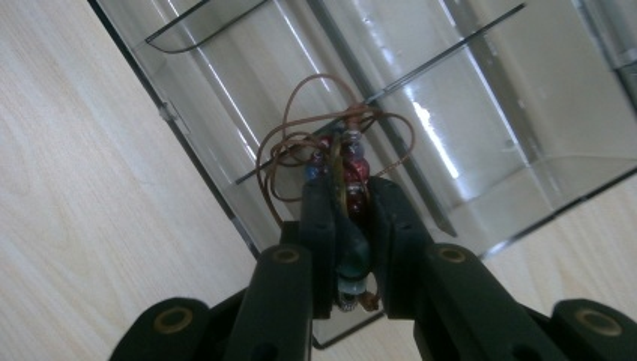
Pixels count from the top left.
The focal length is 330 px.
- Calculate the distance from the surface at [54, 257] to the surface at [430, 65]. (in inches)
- approximately 7.6 in
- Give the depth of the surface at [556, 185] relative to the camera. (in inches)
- approximately 5.7 in
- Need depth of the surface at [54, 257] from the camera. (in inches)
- approximately 6.0 in
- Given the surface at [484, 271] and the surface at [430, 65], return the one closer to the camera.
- the surface at [484, 271]
